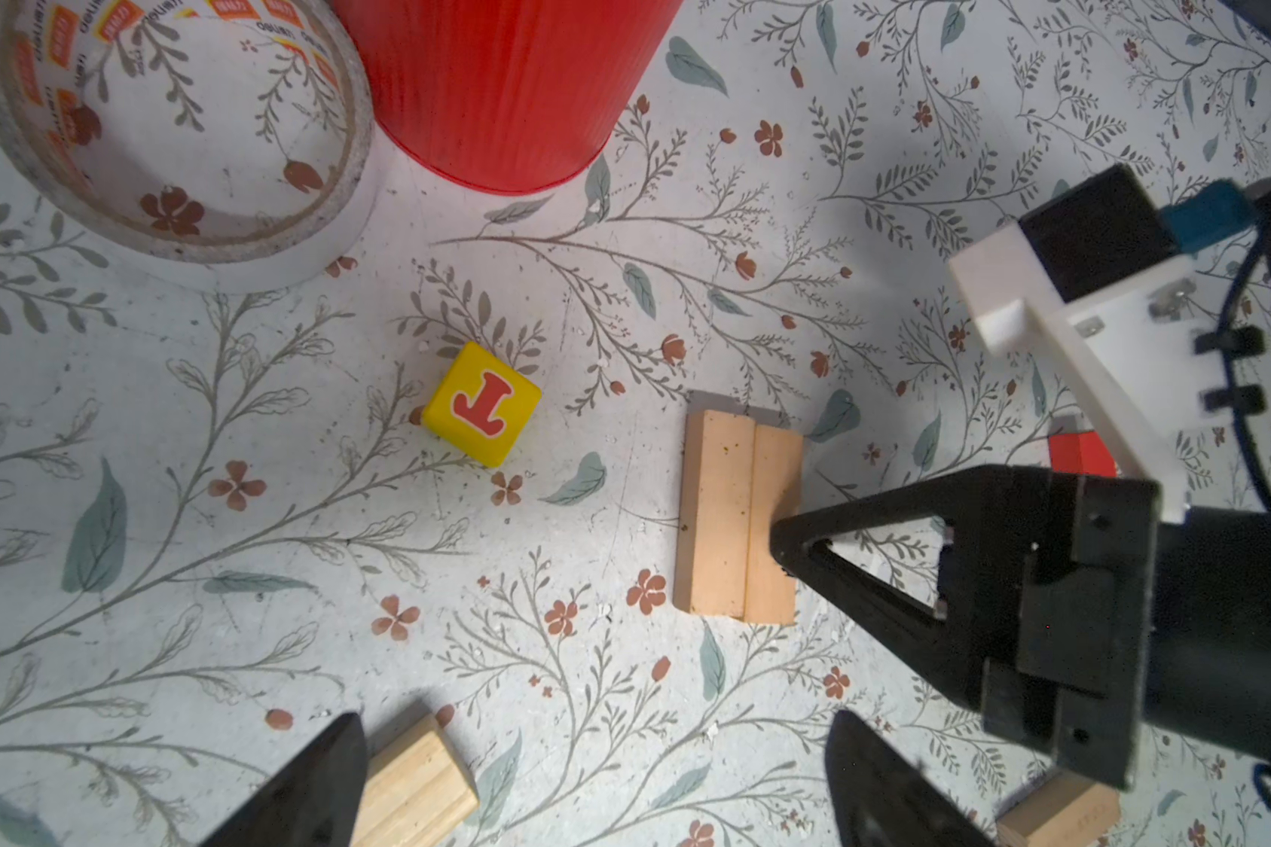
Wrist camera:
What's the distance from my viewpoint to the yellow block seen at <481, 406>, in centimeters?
Approx. 16.6 cm
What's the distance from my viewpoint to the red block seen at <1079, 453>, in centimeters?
Approx. 28.2 cm
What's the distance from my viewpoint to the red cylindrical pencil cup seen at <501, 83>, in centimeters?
Approx. 14.1 cm
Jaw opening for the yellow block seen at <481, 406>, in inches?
Approx. 1.1 in
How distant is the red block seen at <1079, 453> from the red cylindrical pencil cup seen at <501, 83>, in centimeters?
Approx. 34.1 cm
